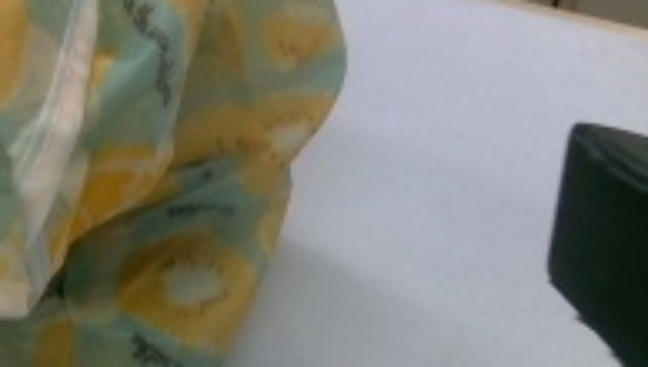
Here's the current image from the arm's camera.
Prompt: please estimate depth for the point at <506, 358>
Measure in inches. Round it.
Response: 10 inches

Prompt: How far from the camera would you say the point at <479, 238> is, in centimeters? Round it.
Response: 31 centimeters

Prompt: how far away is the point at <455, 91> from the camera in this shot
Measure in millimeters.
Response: 399 millimeters

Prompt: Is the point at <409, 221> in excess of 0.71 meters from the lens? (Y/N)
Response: N

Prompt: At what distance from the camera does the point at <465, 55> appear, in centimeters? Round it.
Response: 43 centimeters

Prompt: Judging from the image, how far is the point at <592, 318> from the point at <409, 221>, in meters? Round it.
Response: 0.21 meters

